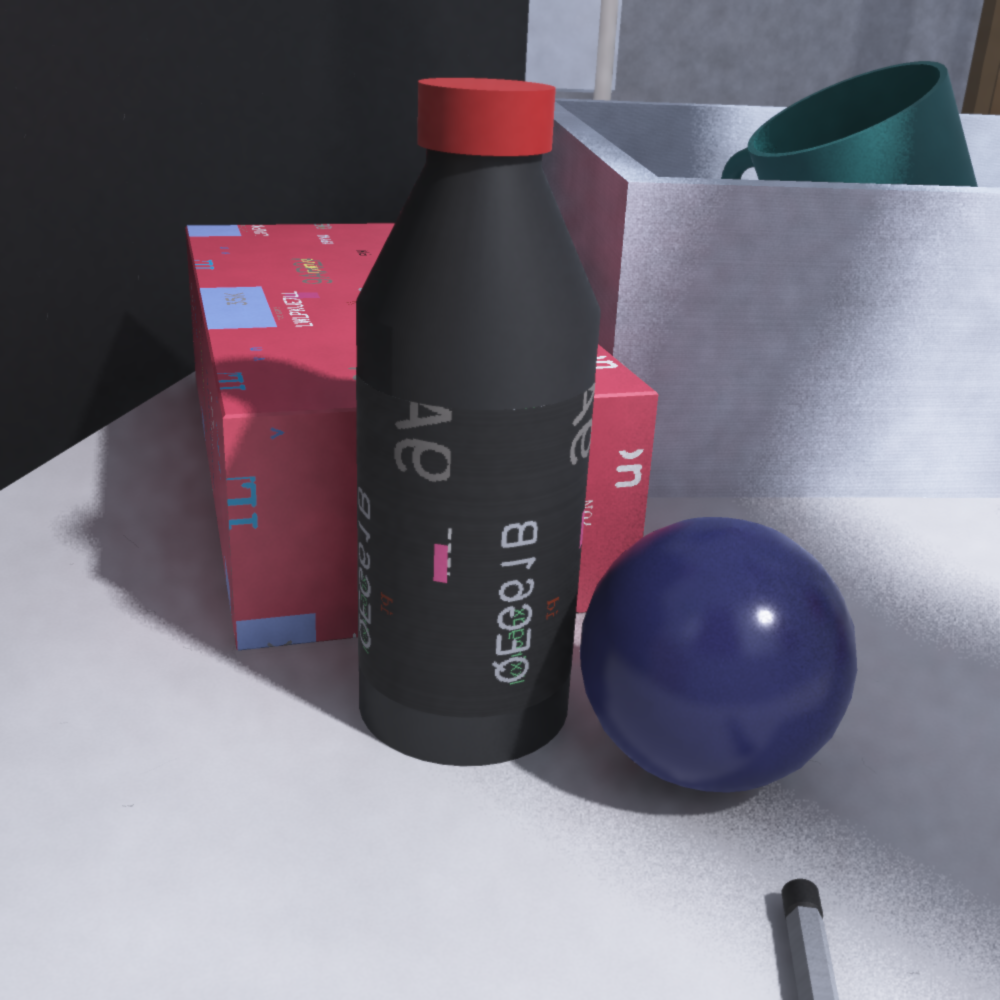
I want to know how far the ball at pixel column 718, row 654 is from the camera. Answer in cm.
24.9
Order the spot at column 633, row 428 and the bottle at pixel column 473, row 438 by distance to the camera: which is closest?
bottle at pixel column 473, row 438
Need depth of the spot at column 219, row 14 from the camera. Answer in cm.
63.8
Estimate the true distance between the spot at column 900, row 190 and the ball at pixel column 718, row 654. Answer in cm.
23.3
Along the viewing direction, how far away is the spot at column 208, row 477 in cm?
44.6
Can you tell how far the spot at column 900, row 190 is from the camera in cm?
40.7
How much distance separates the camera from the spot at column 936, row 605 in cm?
37.8
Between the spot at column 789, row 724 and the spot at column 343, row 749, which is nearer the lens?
spot at column 789, row 724
